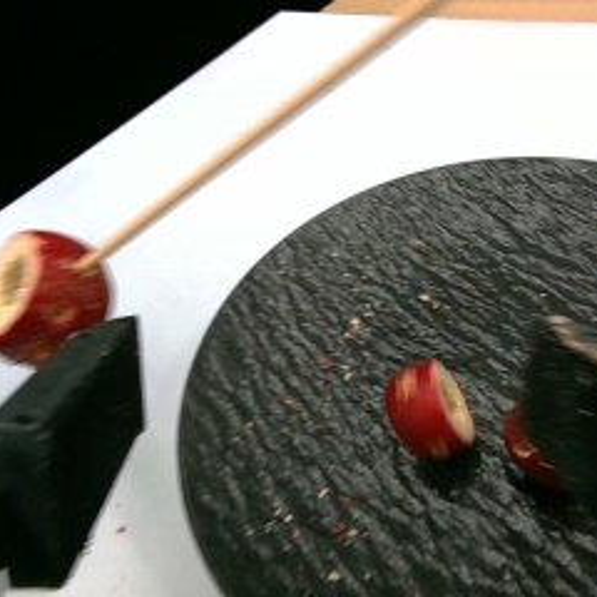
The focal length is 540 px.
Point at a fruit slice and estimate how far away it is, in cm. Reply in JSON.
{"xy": [426, 409], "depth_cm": 15.5}
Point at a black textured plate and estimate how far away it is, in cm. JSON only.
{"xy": [466, 249], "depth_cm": 22.1}
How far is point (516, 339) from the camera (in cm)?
18.9
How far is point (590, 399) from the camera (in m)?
0.078
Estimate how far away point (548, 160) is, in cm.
22.3
